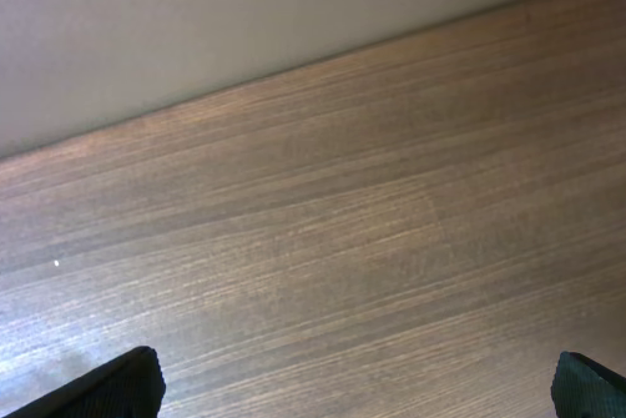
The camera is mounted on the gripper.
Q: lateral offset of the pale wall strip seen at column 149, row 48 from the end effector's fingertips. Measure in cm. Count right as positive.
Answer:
-15.9
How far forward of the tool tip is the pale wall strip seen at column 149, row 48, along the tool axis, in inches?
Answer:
10.2
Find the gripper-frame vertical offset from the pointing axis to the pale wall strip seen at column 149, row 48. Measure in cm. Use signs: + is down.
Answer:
-6.4
